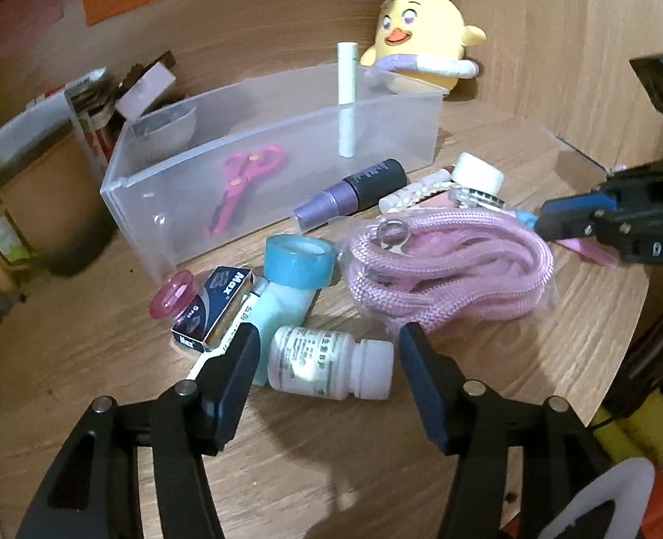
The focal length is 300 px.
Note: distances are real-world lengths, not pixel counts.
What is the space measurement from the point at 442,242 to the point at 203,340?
13.2 centimetres

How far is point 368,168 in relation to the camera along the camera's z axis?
0.207 meters

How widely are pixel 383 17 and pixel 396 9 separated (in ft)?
0.107

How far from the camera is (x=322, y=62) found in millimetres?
391

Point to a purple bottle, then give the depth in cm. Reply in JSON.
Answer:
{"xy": [354, 188], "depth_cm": 19.8}

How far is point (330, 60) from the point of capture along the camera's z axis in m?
0.395

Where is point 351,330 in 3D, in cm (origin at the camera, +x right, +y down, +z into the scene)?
(1.0, 3.1, 15.1)

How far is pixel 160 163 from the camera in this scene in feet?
0.451

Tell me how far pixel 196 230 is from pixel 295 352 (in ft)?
0.368

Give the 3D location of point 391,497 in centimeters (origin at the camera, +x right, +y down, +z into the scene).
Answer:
(2.4, 9.2, 9.4)

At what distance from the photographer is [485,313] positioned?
0.448ft

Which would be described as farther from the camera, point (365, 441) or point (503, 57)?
point (503, 57)

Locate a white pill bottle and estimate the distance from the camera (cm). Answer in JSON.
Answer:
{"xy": [327, 370], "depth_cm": 11.0}

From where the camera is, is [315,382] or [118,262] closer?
[315,382]

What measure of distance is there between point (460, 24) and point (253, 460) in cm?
49.9

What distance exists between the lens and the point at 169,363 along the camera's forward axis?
14.2 cm

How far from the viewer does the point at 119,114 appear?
0.809 ft

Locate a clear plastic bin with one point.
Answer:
(281, 142)

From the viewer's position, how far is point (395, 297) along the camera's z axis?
0.130 meters

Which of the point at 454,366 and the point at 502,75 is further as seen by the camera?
the point at 502,75

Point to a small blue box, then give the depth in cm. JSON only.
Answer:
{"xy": [212, 309], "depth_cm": 13.9}
